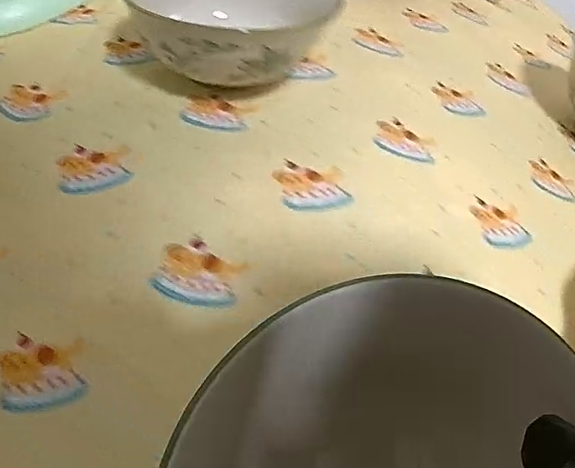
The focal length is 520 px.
Given the surface at [25, 323] and the surface at [52, 52], return the one closer to the camera.
the surface at [25, 323]

Has the surface at [462, 76] got more than 200mm of space between it and the camera? Reply YES or NO.
YES

Estimate how far from the lens the surface at [122, 75] is. In mm, please.
317mm

What depth would a depth sensor at the camera report for the surface at [229, 141], in mm?
291mm

